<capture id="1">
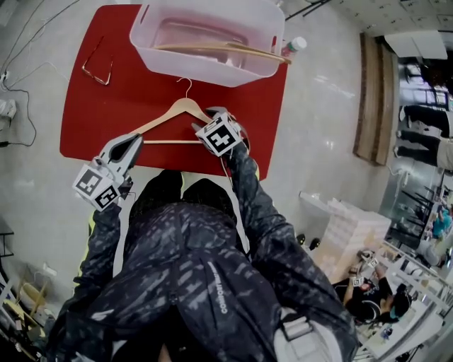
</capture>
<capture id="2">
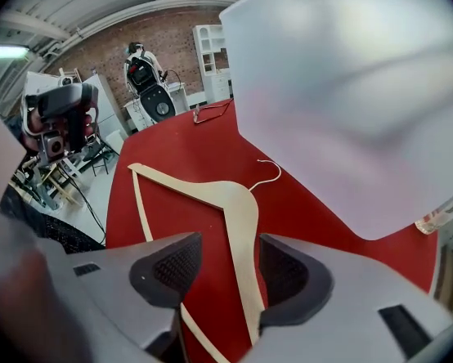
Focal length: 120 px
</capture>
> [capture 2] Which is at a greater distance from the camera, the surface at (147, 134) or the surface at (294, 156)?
The surface at (147, 134)
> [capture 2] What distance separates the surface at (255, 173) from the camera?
Approximately 19.7 centimeters
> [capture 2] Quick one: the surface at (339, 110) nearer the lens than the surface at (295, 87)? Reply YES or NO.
YES
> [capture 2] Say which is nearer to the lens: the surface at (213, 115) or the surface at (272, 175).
The surface at (272, 175)
